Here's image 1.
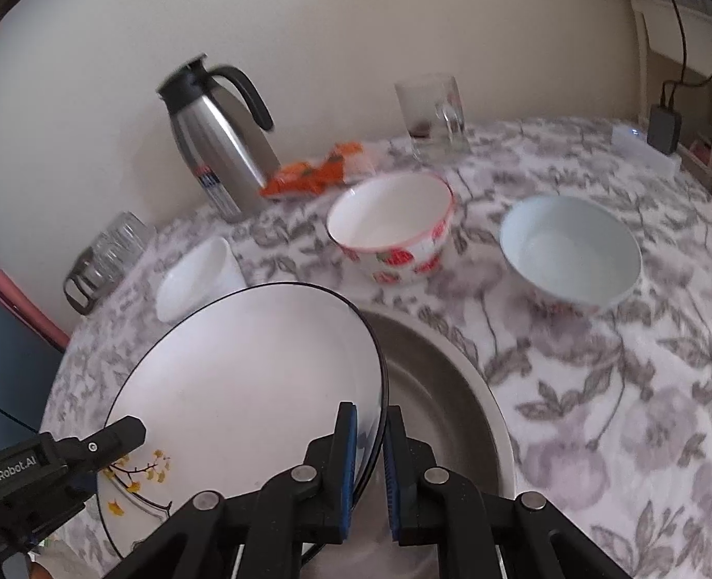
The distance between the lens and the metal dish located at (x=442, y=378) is 0.165m.
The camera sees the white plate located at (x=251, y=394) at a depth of 0.176m.
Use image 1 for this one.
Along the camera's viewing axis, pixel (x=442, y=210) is 0.271m out.
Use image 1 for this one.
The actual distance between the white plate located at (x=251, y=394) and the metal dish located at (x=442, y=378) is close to 0.112m.
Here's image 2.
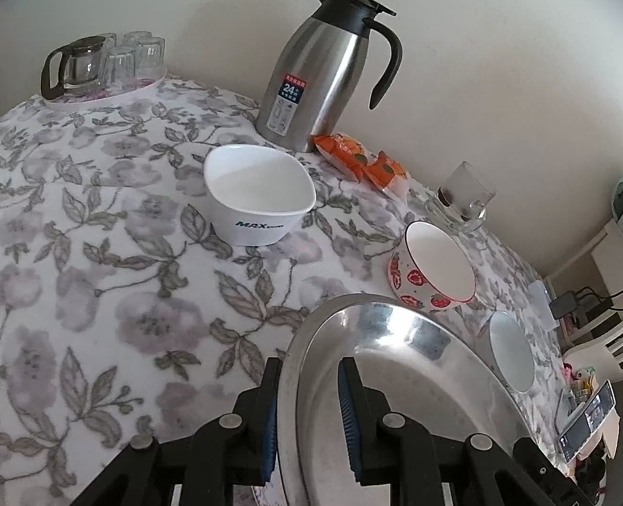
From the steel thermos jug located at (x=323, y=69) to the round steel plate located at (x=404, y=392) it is 0.403m.
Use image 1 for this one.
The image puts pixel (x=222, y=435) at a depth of 0.166m.
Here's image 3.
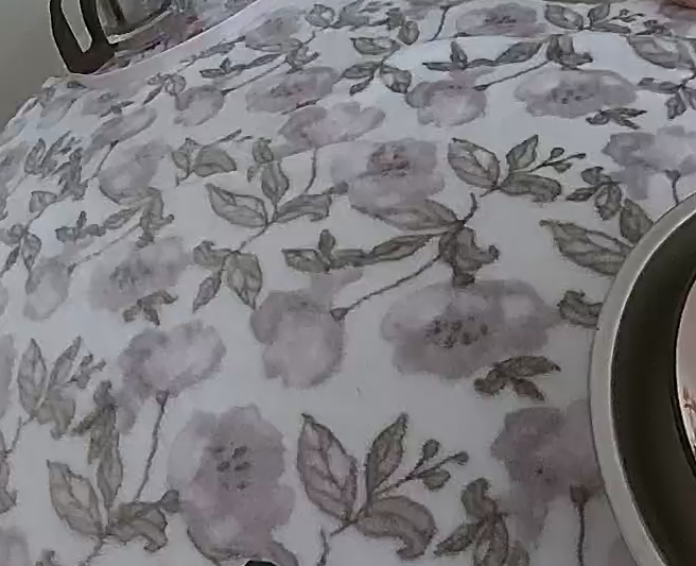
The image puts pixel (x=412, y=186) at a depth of 0.374m.
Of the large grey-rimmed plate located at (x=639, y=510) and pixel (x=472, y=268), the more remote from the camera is pixel (x=472, y=268).
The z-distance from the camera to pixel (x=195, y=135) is 0.484m.
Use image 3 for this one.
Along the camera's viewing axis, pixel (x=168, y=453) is 0.307m out.
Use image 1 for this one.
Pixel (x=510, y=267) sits 0.198m from the camera.
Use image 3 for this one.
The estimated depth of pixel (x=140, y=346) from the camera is 0.359m.
